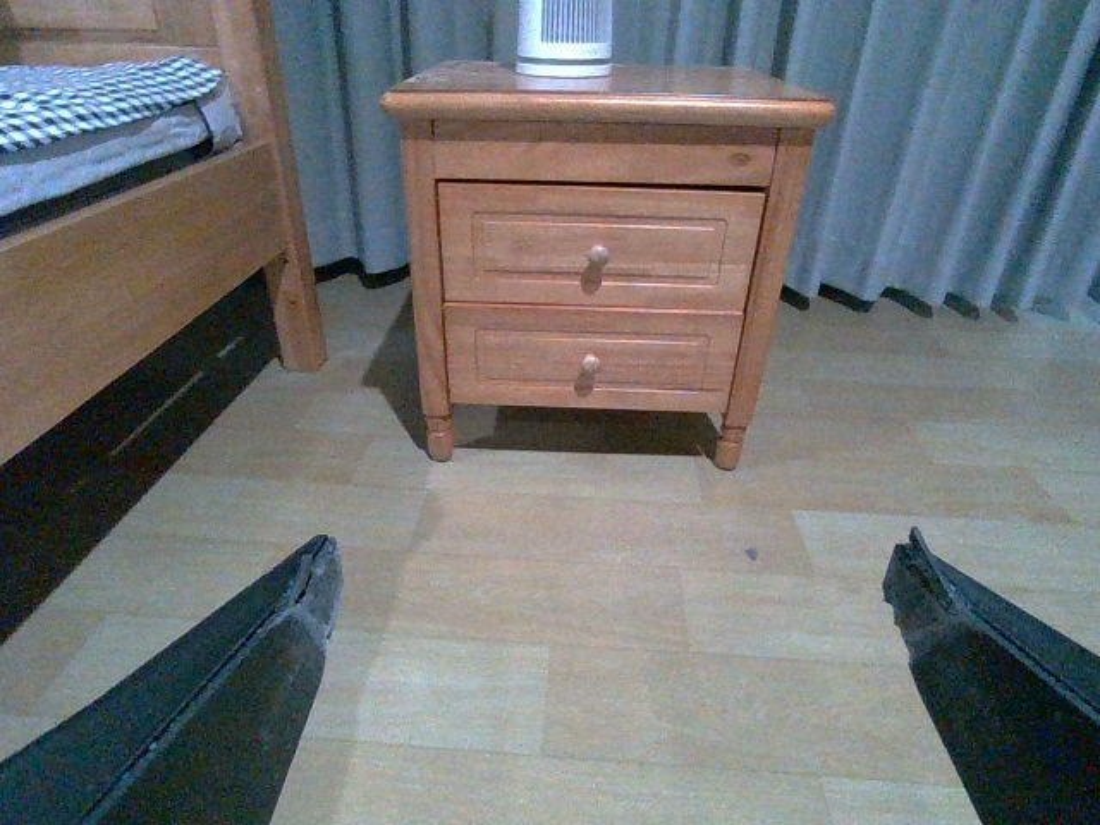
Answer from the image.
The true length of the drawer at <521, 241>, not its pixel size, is 0.362 m.
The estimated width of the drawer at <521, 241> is 0.138 m.
